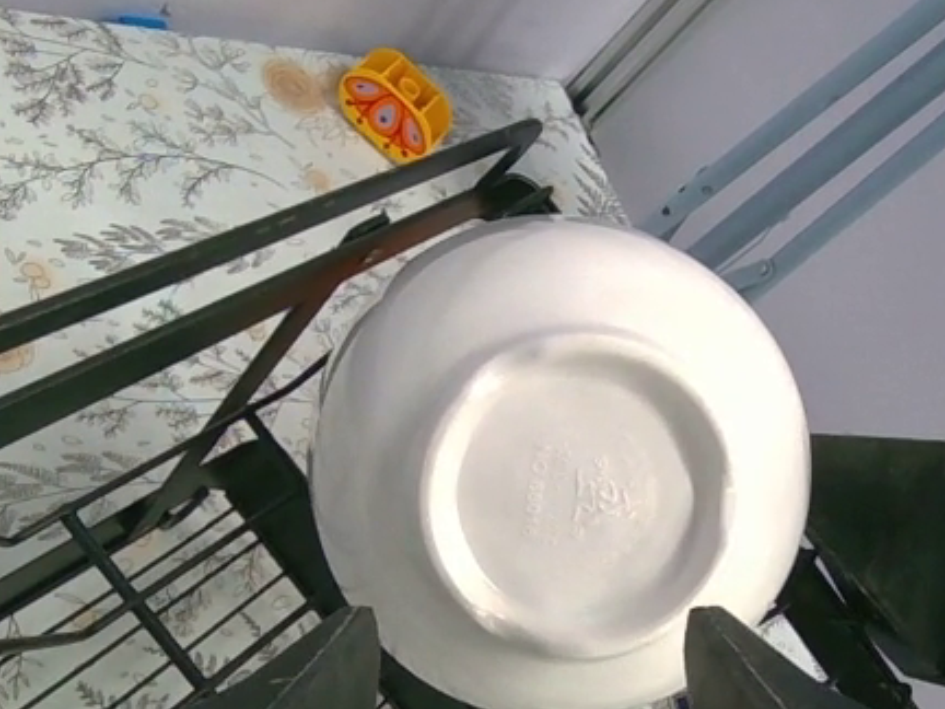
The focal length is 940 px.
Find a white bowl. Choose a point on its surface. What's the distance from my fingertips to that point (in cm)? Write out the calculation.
Where the fingertips would meet: pixel (534, 615), depth ≈ 14.9 cm
White bowl: pixel (561, 443), depth ≈ 17.6 cm
Ahead = object depth - fingertip depth = 17.6 - 14.9 = 2.7 cm
Right of the fingertips ≈ 0.4 cm
Down from the fingertips ≈ -2.9 cm
Total distance = sqrt(ahead^2 + right^2 + down^2) = sqrt(2.7^2 + 0.4^2 + (-2.9)^2) = 4.0 cm
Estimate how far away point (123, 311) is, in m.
0.43
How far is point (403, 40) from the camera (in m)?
0.62
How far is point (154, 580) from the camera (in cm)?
39.5
